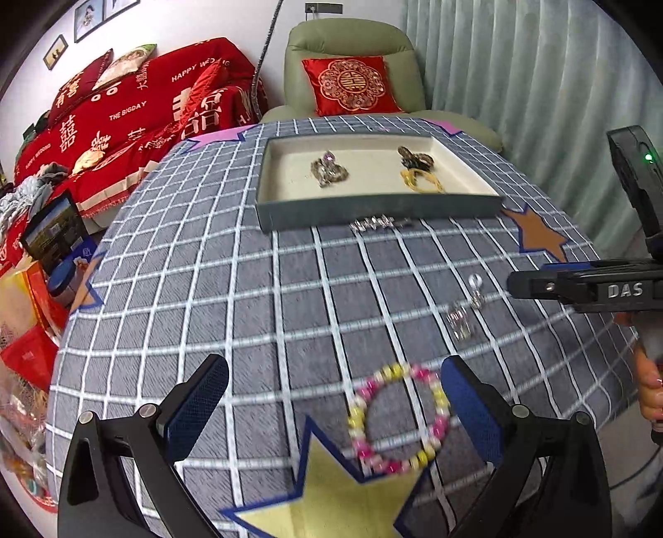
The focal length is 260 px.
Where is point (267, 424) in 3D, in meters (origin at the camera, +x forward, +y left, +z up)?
(0.137, 0.041, -0.087)

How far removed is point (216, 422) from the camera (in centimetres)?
13.4

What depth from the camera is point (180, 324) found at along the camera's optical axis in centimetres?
18.0

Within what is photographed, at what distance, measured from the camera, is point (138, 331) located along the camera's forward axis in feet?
0.57

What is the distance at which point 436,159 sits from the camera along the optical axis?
38.7 cm

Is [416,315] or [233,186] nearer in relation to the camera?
[416,315]

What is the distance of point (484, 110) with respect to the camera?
2.804ft

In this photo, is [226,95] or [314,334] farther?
[226,95]

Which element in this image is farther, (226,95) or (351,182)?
(226,95)

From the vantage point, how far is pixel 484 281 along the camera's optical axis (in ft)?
0.69

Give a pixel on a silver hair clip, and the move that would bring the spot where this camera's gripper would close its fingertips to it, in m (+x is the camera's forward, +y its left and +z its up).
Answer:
(375, 223), offset (0.118, -0.041, 0.094)

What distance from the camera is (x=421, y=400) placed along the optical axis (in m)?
0.15

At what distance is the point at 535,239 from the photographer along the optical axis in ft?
0.85

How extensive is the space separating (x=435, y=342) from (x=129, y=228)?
0.39 metres

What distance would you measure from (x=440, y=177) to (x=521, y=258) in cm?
17.5

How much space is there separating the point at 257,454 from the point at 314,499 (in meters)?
0.04

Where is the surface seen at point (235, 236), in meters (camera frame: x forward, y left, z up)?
(0.246, 0.101, 0.048)

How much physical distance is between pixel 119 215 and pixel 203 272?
0.25 meters
